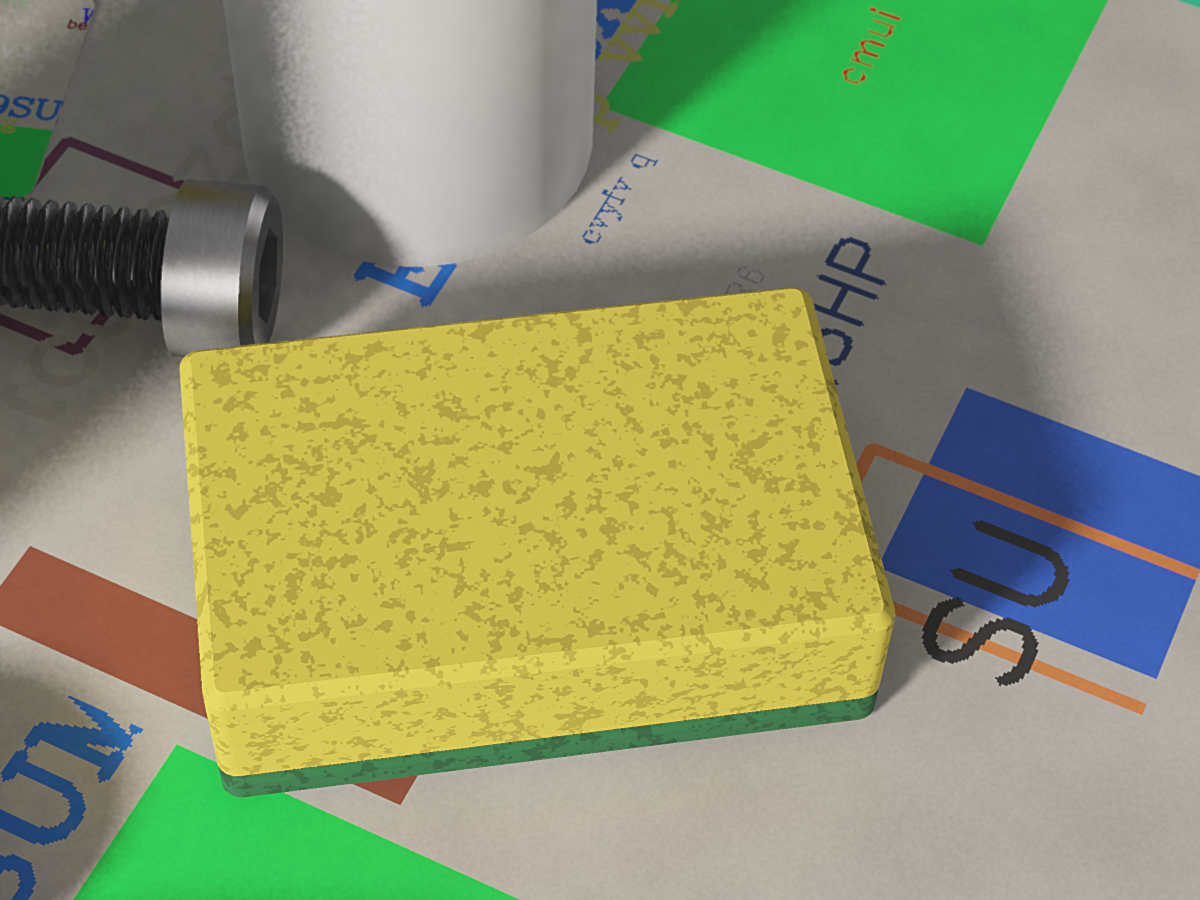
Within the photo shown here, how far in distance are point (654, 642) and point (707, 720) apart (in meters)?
0.03

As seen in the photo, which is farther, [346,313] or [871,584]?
[346,313]

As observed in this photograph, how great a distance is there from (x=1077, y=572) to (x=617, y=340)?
0.09 meters

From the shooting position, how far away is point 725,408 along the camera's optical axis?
0.39 m

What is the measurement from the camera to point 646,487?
1.261ft

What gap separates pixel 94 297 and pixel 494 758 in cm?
10.9

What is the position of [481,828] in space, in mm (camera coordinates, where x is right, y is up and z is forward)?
(-18, -59, 382)

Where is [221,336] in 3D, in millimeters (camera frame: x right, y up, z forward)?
(-64, 19, 417)

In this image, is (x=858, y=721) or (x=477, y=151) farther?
(x=477, y=151)

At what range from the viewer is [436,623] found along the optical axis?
1.210 ft

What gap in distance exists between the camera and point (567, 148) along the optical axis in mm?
447

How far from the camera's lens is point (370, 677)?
1.193 ft

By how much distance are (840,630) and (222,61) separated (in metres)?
0.18

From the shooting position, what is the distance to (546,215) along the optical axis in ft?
1.49

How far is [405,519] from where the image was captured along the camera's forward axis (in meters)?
0.38

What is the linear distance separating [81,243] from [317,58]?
52 mm

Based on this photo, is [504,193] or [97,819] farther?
[504,193]

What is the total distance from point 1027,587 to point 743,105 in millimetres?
118

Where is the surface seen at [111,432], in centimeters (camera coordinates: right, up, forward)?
(-8.5, 0.3, 42.5)

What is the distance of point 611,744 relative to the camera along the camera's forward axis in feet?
1.27

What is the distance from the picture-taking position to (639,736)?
387 millimetres
